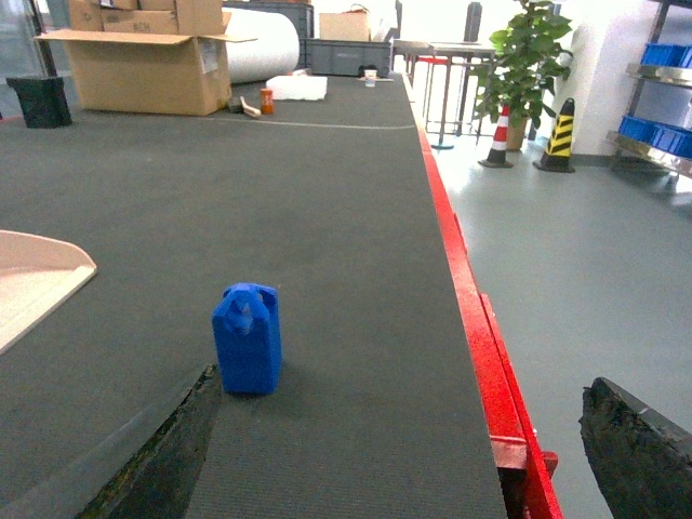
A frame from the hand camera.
If you measured straight from the spot at pixel (x=370, y=449) to the spot at pixel (x=181, y=464) with a ruler, what would you get?
(A) 50.8 centimeters
(B) 27.6 centimeters
(C) 93.3 centimeters
(D) 15.0 centimeters
(B)
Report the depth value at the spot at pixel (x=464, y=458).
(A) 57.7 centimeters
(B) 32.7 centimeters
(B)
Depth reading at the spot at pixel (x=174, y=185)?
(A) 154.6 centimeters
(B) 49.0 centimeters
(C) 87.0 centimeters
(D) 274.5 centimeters
(C)
